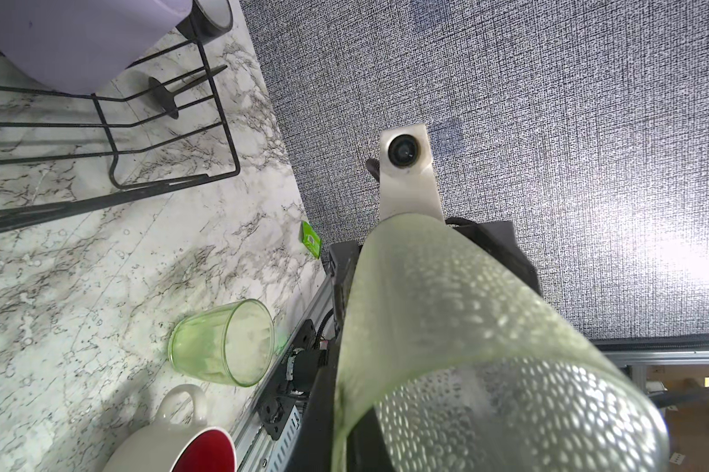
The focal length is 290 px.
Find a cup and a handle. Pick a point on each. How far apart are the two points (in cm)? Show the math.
Cup: pixel (220, 345), depth ~ 27.6 cm
Handle: pixel (165, 410), depth ~ 27.7 cm
Difference across the image ~ 8.0 cm
Depth difference = 27.7 - 27.6 = 0.1 cm
Straight-line distance = sqrt(difference across the image**2 + depth difference**2) = sqrt(8.0**2 + 0.1**2) = 8.0 cm
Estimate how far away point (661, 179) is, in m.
0.528
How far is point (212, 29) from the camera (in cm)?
41.0
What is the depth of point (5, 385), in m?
0.202
